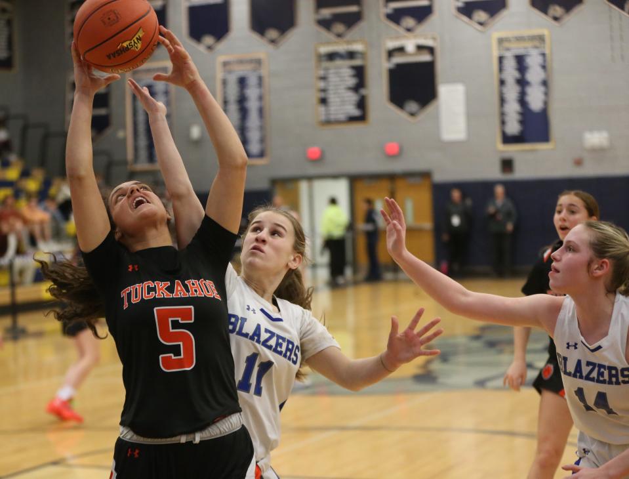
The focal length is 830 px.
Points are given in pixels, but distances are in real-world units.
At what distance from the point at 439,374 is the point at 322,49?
31.5ft

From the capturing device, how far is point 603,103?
37.1ft

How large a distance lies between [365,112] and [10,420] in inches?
423

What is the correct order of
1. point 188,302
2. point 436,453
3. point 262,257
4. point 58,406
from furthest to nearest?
1. point 58,406
2. point 436,453
3. point 262,257
4. point 188,302

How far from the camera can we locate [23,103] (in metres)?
17.6

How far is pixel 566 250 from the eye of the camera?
2539mm

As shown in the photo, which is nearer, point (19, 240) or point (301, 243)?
point (301, 243)

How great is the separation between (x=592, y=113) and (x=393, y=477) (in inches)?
330

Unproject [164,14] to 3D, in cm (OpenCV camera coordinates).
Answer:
(-246, -368, 1354)

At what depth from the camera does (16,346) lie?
9.73 meters

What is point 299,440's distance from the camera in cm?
541

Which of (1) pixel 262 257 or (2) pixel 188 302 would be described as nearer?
(2) pixel 188 302

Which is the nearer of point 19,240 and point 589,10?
point 589,10

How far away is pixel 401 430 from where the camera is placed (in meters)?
5.57

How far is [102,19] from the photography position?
2.73m

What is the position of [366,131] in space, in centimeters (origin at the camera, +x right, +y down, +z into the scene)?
(100, -207, 1588)

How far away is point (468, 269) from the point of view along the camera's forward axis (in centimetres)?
1563

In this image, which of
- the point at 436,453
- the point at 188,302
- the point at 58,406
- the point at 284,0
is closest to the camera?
the point at 188,302

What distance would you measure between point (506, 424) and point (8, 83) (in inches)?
587

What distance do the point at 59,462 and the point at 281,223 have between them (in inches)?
121

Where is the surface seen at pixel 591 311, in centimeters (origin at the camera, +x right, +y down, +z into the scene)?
(85, 22, 253)

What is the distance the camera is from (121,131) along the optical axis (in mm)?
16797

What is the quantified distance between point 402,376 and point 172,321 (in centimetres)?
538
